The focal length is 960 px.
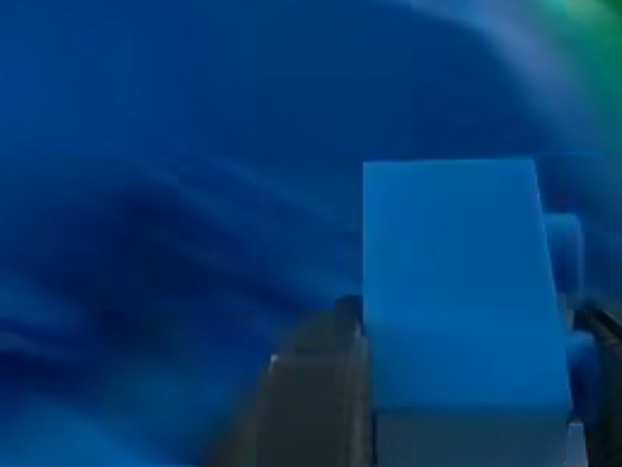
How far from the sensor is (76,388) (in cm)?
21.3

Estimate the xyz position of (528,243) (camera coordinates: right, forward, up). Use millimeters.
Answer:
(22, 95, -1)

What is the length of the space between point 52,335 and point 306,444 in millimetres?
169

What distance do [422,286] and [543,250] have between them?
0.013 metres

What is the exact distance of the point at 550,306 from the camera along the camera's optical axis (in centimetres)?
8.9

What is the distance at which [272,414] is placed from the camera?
0.071 metres

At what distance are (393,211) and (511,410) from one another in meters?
0.026

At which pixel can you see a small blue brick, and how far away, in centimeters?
(465, 313), 9.0 centimeters

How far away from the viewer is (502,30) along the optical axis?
15.5 cm

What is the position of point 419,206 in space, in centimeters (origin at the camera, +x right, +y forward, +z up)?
(1.2, 10.0, 0.3)

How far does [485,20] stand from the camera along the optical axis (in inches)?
6.18

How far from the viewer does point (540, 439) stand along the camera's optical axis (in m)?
0.087

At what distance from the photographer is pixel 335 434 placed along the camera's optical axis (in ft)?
0.226

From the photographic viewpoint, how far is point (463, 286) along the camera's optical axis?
0.092 metres
